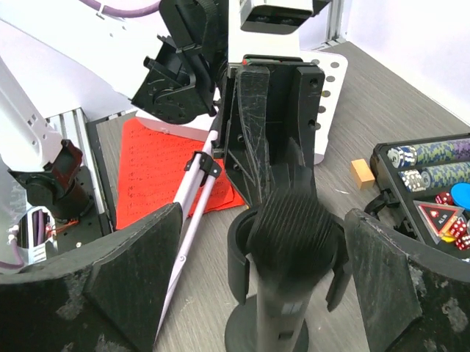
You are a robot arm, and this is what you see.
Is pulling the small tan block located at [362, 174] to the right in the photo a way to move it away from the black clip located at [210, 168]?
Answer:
Yes.
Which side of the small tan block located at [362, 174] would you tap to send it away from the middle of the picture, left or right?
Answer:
Left.
